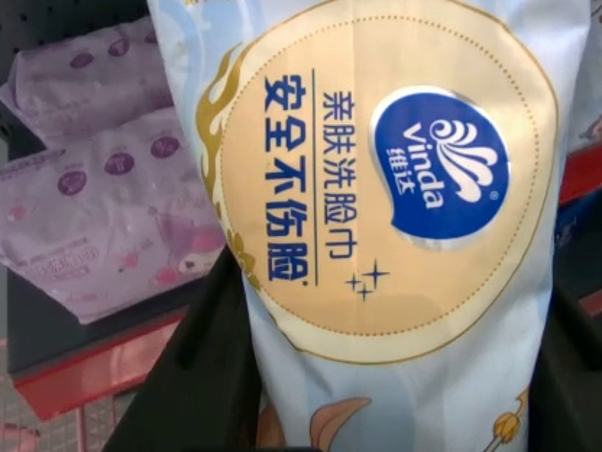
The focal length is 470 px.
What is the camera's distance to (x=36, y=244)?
0.286 m

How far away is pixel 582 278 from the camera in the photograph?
2.451 feet

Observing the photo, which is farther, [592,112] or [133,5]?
[133,5]

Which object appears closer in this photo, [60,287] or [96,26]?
[60,287]

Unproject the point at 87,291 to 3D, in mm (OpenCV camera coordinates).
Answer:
(-135, 42, 315)

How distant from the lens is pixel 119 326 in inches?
14.02

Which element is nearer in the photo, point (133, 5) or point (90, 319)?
point (90, 319)

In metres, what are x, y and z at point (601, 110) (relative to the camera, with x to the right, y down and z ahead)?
(0.233, -0.089, 0.359)

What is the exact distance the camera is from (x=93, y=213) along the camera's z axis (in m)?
0.290

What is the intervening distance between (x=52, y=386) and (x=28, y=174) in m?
0.150

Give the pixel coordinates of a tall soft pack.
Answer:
(382,194)

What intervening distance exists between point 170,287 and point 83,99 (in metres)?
0.164

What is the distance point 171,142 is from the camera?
12.27 inches

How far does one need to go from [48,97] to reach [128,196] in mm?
150

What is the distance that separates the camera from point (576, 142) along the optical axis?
384mm

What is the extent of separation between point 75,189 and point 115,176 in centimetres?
2.4

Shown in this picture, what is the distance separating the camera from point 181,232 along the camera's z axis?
0.304 m

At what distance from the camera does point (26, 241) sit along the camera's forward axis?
286 millimetres
